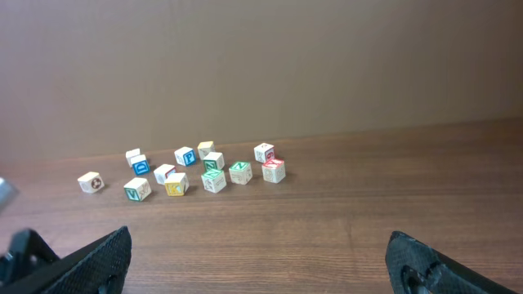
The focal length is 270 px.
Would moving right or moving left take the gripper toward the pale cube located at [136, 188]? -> left
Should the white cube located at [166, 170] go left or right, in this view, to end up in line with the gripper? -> right
